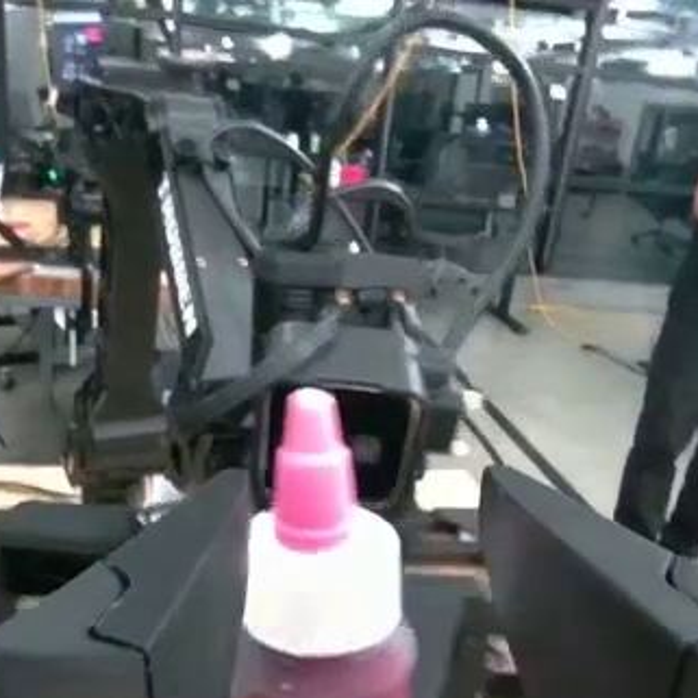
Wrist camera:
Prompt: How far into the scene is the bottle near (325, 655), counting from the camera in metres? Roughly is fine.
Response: 0.11 m.

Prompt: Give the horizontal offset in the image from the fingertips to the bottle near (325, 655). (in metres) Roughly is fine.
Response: Left 0.01 m.

